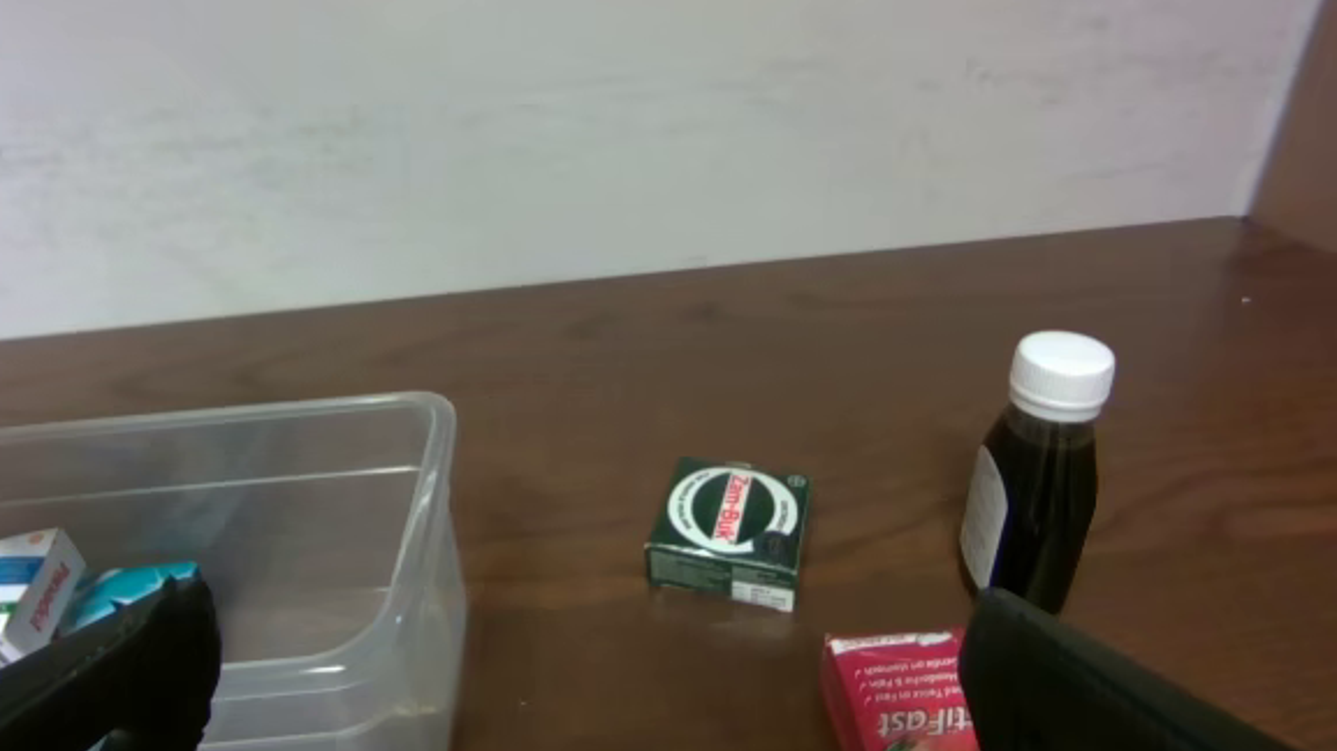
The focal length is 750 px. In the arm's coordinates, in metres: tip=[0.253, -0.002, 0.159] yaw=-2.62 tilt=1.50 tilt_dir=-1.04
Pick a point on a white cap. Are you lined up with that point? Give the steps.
White cap: at (1062, 376)
Where the gripper would land if lowered vertically: below the image
Offset right in the image: about 0.148 m
Offset up in the image: about 0.150 m
Image right, in the arm's axes = (cos(yaw), sin(yaw)) = (cos(-2.62), sin(-2.62)) = (-0.867, -0.498)
Image up, in the arm's axes = (-sin(yaw), cos(yaw)) = (0.498, -0.867)
Move = offset right * image right + offset up * image up = 0.148 * (-0.867, -0.498) + 0.150 * (0.498, -0.867) = (-0.054, -0.204) m
New position = tip + move = (0.253, -0.002) + (-0.054, -0.204) = (0.199, -0.206) m
Distance to move = sqrt((-0.054)^2 + (-0.204)^2) = 0.211 m
Lined up (within 0.02 m)? 0.211 >= 0.02, so no
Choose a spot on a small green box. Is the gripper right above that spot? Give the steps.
Small green box: at (731, 522)
Where the gripper would land if lowered vertically: below the image
Offset right in the image: about 0.040 m
Offset up in the image: about 0.184 m
Image right, in the arm's axes = (cos(yaw), sin(yaw)) = (cos(-2.62), sin(-2.62)) = (-0.867, -0.498)
Image up, in the arm's axes = (-sin(yaw), cos(yaw)) = (0.498, -0.867)
Move = offset right * image right + offset up * image up = 0.040 * (-0.867, -0.498) + 0.184 * (0.498, -0.867) = (0.057, -0.179) m
New position = tip + move = (0.253, -0.002) + (0.057, -0.179) = (0.310, -0.181) m
Distance to move = sqrt(0.057^2 + (-0.179)^2) = 0.188 m
Lined up (within 0.02 m)? 0.188 >= 0.02, so no
